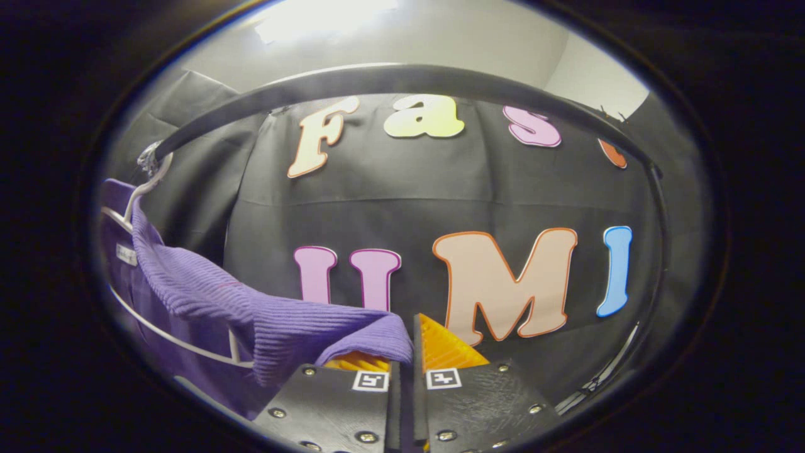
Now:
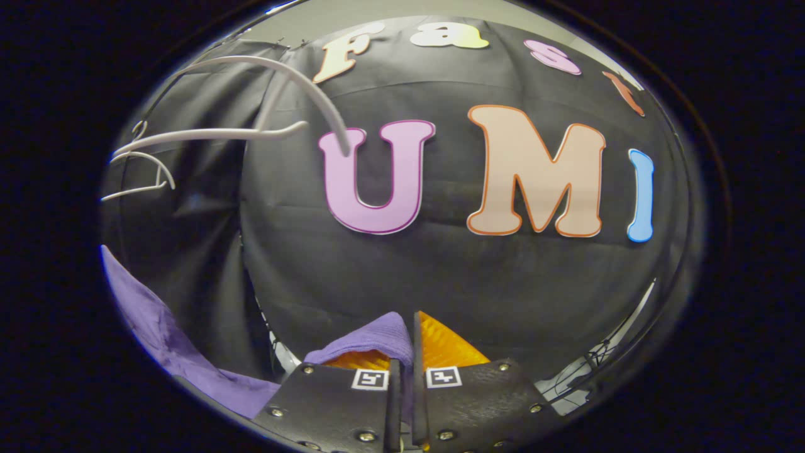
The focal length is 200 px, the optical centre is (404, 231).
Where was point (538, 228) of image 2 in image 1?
[500, 337]
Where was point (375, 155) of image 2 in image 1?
[347, 278]
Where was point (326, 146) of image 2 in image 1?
[301, 263]
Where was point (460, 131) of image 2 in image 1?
[425, 260]
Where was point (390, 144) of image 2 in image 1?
[360, 272]
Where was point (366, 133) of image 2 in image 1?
[337, 256]
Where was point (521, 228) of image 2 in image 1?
[482, 341]
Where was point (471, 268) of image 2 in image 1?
hidden
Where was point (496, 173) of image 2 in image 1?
[458, 303]
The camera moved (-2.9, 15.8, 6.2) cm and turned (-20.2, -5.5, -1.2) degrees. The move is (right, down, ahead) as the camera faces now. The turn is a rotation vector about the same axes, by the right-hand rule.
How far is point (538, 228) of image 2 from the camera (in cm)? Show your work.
Same point in image 1: (500, 337)
Lens distortion: too large to triangulate
Depth by eye ≈ 36.1 cm
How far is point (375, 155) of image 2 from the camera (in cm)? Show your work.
Same point in image 1: (347, 278)
Lens distortion: too large to triangulate
Depth by eye ≈ 43.1 cm
